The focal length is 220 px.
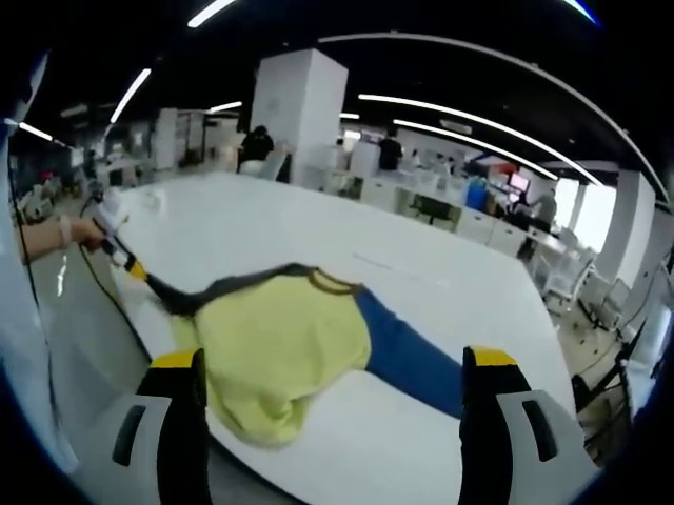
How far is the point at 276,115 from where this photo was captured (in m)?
2.722

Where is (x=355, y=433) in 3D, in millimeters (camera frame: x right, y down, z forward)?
(29, 234, 218)

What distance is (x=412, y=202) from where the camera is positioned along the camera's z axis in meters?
3.267

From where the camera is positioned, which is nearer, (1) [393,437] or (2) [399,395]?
(1) [393,437]

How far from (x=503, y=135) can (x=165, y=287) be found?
6965 mm

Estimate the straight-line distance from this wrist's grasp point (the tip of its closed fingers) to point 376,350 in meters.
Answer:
0.258

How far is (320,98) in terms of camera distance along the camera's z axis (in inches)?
105.76

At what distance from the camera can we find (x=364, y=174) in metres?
2.550

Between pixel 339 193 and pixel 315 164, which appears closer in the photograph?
pixel 315 164

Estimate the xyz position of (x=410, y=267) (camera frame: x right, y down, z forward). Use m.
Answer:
(0.234, 0.044, 0.649)

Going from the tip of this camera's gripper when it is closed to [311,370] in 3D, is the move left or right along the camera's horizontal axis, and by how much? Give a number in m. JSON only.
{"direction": "left", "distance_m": 0.043}

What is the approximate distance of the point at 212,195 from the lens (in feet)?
3.542

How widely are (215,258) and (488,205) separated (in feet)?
8.295

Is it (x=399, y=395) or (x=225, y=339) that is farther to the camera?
(x=225, y=339)

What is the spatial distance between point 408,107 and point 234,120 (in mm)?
4873

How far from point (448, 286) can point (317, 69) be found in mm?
3297

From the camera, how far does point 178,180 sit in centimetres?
139.8

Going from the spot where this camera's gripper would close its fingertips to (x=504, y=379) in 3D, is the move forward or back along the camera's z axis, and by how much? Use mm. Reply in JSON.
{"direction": "back", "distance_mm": 64}

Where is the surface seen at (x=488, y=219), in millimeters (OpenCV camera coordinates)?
(1625, -356, 1914)

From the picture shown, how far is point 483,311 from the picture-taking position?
48.1 centimetres

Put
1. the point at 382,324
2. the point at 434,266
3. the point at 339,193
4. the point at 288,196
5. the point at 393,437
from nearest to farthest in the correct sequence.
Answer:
the point at 393,437 → the point at 382,324 → the point at 434,266 → the point at 288,196 → the point at 339,193

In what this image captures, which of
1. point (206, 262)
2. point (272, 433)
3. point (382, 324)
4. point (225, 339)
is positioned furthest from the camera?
point (206, 262)

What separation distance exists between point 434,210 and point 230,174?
9.225 ft

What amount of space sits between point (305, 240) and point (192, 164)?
6.338 metres

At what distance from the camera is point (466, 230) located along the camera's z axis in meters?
2.080

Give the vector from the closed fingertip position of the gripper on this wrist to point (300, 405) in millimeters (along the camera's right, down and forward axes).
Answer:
(-54, 147, 117)

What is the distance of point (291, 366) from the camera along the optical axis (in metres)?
0.295
